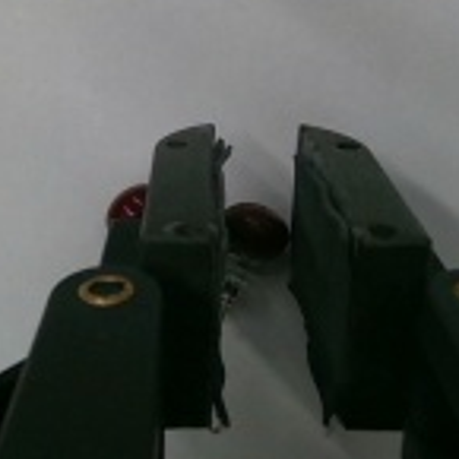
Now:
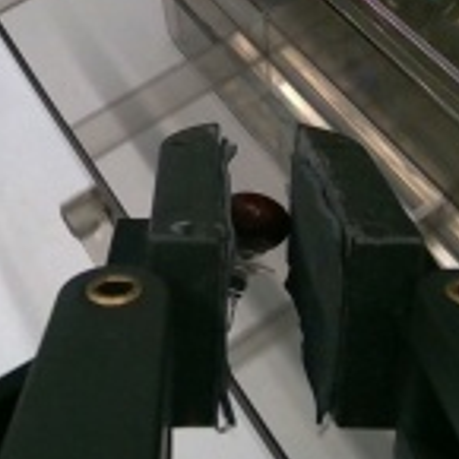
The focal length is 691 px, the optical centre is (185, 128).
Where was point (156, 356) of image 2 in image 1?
on the gripper
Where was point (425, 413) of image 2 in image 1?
on the gripper
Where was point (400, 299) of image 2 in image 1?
on the gripper
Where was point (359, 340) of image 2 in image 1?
on the gripper
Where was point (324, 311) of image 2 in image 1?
on the gripper
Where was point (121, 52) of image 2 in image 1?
out of view
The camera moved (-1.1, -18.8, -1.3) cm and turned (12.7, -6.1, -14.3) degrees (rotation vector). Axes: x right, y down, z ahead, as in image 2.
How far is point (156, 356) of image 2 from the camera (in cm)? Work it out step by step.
Match in image 1: it moves with the camera, so can't triangulate
Depth by eye: about 6.0 cm
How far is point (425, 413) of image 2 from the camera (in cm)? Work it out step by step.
Match in image 1: it moves with the camera, so can't triangulate
Depth by eye: about 6.8 cm
